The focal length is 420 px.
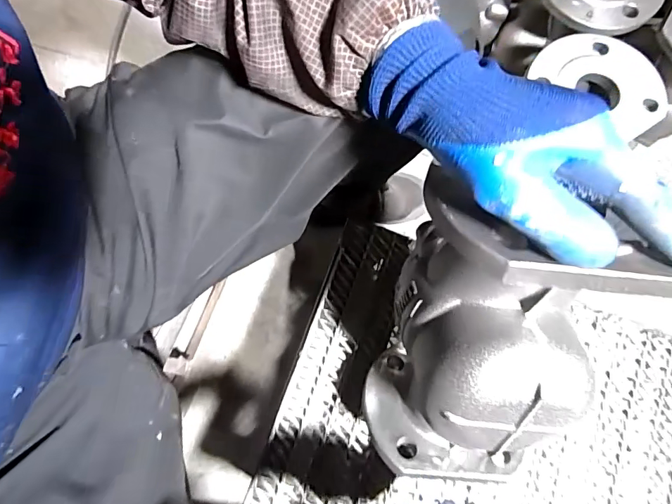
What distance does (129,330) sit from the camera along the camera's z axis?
1.164ft

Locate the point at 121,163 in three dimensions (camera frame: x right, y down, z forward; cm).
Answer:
(-16.6, -6.9, 31.8)

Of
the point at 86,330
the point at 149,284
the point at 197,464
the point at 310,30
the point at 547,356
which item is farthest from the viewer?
the point at 197,464

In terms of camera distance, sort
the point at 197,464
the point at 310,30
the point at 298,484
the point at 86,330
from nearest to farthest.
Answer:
the point at 310,30 → the point at 86,330 → the point at 298,484 → the point at 197,464

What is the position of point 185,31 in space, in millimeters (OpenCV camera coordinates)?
(-92, -135, 245)

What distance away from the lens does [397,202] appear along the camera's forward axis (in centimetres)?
68.8

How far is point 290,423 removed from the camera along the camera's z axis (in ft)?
1.63

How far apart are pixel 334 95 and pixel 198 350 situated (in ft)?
1.82

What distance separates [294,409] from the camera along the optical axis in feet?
1.64

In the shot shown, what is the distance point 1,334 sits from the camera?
0.20 m

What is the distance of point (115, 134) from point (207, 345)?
450mm

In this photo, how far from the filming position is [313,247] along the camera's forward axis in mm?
722

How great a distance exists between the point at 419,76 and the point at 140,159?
0.22m

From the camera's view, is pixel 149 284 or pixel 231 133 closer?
pixel 231 133

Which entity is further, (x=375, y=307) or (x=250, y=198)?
(x=375, y=307)

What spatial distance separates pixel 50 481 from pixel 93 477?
0.095ft

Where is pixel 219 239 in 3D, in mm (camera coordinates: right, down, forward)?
(-106, -13, 379)

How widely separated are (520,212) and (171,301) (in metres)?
0.32

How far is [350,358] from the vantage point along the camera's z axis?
51.0cm

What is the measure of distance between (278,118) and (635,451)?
539mm

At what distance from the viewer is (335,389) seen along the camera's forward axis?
0.50 m

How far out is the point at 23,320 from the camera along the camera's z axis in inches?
7.99

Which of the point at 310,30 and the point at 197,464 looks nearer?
the point at 310,30
